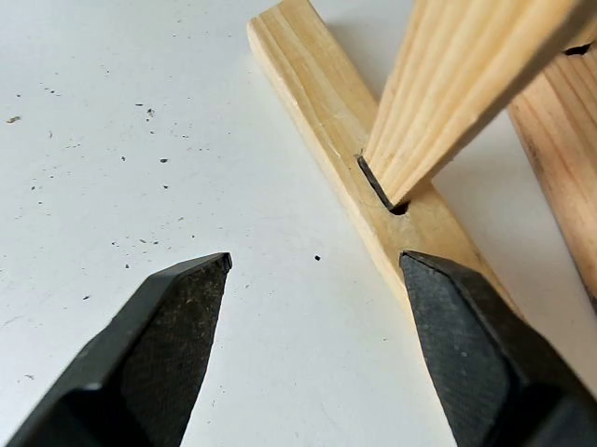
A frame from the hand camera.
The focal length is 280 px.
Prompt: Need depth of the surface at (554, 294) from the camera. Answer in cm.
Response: roughly 13.9cm

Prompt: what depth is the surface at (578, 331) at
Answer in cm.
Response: roughly 13.4cm

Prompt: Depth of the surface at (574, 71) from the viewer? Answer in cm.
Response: roughly 14.0cm

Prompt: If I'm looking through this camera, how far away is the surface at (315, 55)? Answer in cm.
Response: roughly 13.9cm

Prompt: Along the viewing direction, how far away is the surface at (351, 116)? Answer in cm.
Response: roughly 12.9cm

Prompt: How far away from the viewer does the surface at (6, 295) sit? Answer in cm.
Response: roughly 12.6cm

